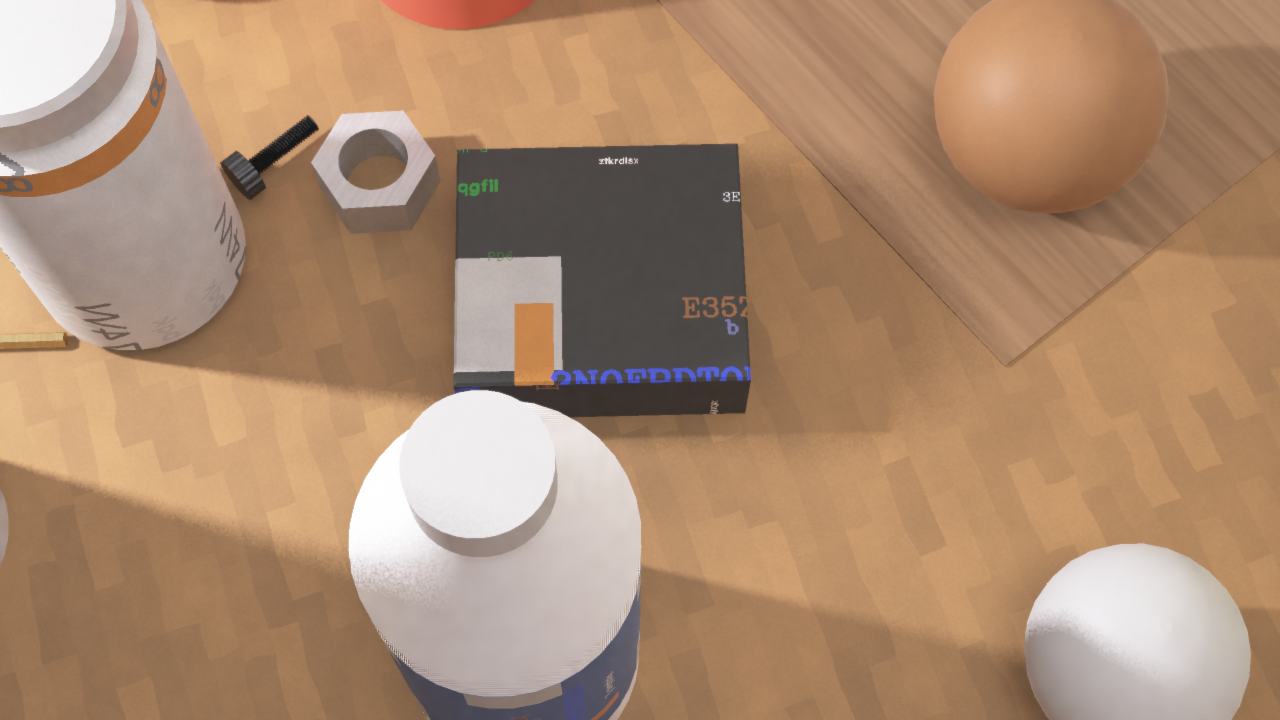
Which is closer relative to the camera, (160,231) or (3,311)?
(160,231)

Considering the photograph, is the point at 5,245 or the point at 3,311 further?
the point at 3,311

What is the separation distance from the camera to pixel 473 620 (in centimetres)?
35.9

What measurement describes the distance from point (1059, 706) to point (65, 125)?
0.281m

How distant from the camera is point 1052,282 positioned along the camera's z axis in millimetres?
528

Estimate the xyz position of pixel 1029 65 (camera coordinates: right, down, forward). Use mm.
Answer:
(107, -81, 483)

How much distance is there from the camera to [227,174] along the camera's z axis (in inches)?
21.09

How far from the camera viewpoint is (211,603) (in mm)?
490

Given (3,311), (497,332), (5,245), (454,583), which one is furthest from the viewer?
(3,311)

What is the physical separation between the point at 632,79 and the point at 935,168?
0.099 metres

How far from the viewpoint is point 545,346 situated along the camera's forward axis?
0.490 m

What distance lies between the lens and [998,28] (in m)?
0.492

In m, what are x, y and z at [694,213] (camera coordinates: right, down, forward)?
(0.016, -0.042, 0.506)

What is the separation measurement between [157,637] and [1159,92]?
1.044 ft

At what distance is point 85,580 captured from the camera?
49.3 centimetres

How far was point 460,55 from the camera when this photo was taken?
0.558 meters

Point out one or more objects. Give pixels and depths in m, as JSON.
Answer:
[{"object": "ball", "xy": [1136, 639], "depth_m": 0.431}, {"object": "nut", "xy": [365, 144], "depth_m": 0.536}]

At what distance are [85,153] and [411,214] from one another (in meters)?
0.129
